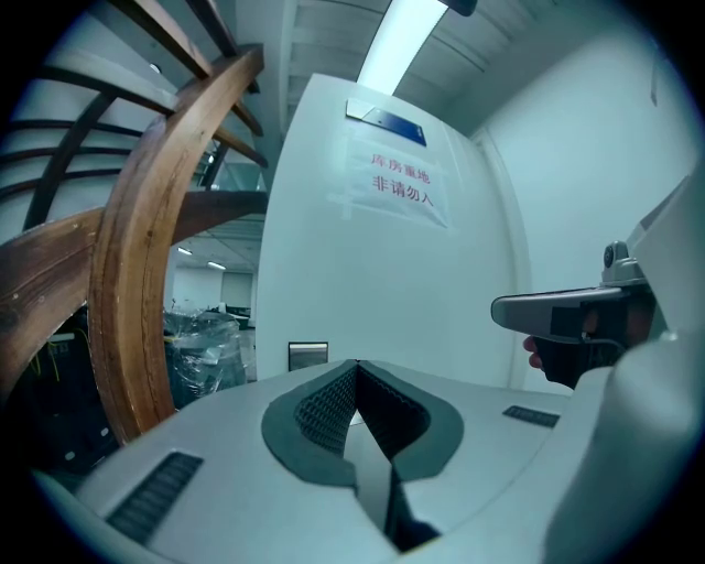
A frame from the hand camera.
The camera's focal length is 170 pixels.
(1) Determine whether the spot at (293,343) is positioned farther from the camera than the spot at (371,161). Answer yes or no.
Solution: No
(2) Verify: the spot at (488,188) has smaller depth from the camera than the spot at (296,226). Answer yes or no.
Solution: No
(3) Camera-wise, the spot at (370,249) or the spot at (250,196), which is closer?
Solution: spot at (370,249)
(4) Between the spot at (370,249) and the spot at (371,161), how far is it? Measure in cm. Just the number.
Solution: 22.9
(5) Estimate the camera's range to the spot at (306,237). Measure in cm. Just the number.
Solution: 28.6
